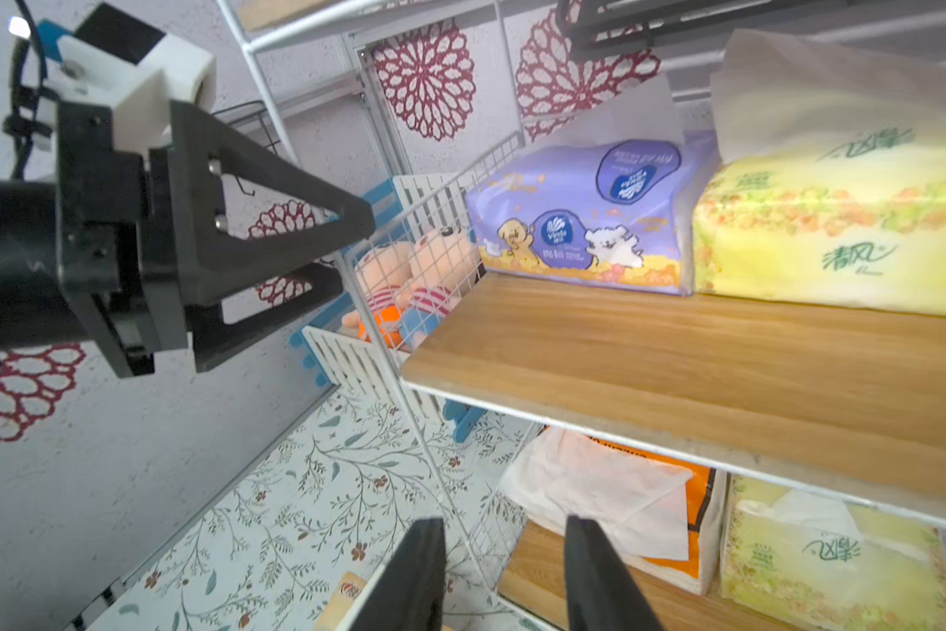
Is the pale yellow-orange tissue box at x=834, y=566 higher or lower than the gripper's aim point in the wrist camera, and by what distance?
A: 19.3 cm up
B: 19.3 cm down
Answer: B
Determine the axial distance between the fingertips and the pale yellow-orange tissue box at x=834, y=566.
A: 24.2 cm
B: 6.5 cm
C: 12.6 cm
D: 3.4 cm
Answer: C
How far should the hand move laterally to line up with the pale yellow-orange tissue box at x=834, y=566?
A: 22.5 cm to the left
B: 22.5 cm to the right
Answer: B
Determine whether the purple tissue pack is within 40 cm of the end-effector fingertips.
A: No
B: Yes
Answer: B
